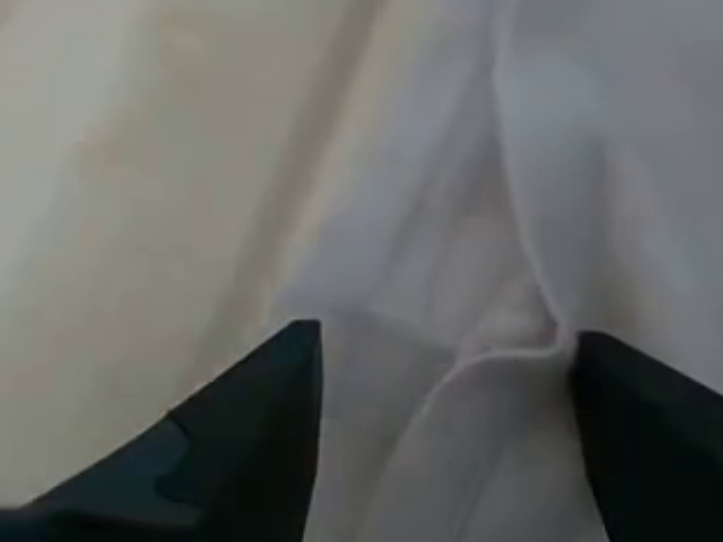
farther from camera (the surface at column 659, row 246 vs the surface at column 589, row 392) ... The surface at column 659, row 246
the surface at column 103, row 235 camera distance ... 5.2 in
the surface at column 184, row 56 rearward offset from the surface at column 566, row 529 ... 1.2 in
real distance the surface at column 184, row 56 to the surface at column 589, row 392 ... 3.8 in
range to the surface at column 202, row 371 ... 4.9 in
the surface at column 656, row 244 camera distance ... 4.8 in
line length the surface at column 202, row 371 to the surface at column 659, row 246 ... 3.1 in
